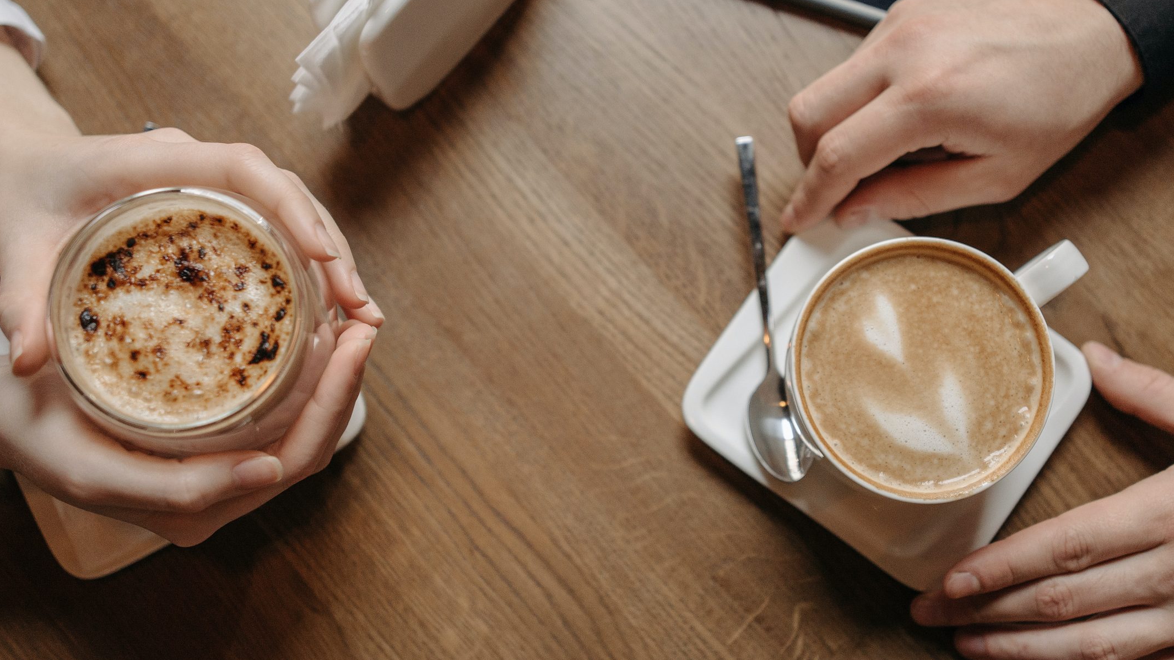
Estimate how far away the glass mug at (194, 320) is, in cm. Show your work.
Edges: (50, 320), (339, 320)
Physical size ≈ 9.0 cm
Apparent size = 339 - 50 = 289 px
Focal length ≈ 1320 px
Distance = focal length * physical size / apparent size = 1320 * 9.0 / 289 = 41.1 cm
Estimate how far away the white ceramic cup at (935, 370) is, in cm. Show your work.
Edges: (787, 368), (1051, 368)
Physical size ≈ 9.0 cm
Apparent size = 1051 - 787 = 264 px
Distance = focal length * physical size / apparent size = 1320 * 9.0 / 264 = 45.0 cm
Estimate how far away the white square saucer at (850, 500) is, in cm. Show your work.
Edges: (1064, 240), (849, 545)
Physical size ≈ 13.8 cm
Apparent size = sqrt((1064 - 849)^2 + (545 - 240)^2) = 373 px
Distance = focal length * physical size / apparent size = 1320 * 13.8 / 373 = 48.8 cm
